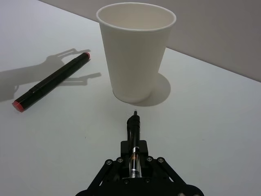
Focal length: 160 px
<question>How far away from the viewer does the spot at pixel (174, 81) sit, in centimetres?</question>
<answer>Roughly 29 cm from the viewpoint.</answer>
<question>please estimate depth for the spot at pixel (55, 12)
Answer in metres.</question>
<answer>0.49 m or so.</answer>
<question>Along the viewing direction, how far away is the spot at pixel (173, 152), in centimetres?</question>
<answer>Maybe 20 cm.</answer>
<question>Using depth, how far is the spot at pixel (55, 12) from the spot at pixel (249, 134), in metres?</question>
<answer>About 0.57 m.</answer>
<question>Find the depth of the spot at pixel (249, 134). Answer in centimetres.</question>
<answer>The spot at pixel (249, 134) sits about 22 cm away.</answer>
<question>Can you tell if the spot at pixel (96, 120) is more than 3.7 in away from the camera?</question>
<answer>Yes</answer>
